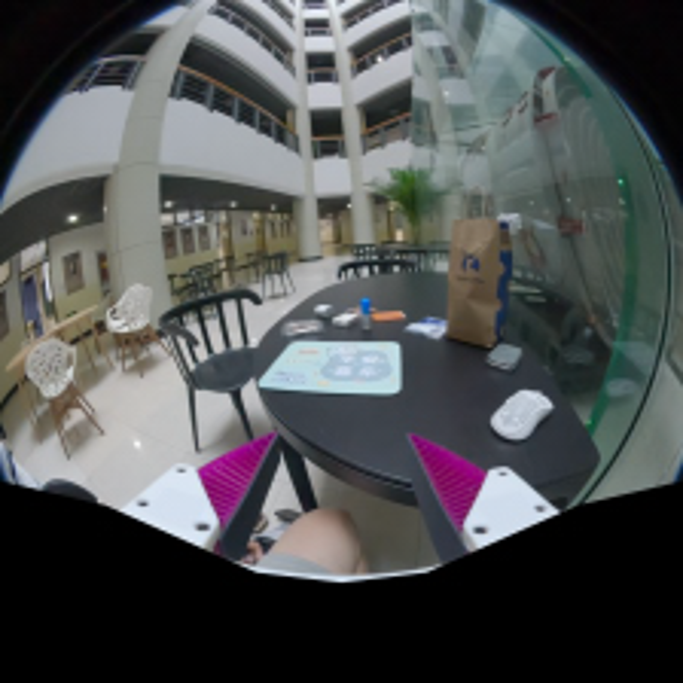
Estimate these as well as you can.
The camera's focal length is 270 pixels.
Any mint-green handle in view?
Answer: No.
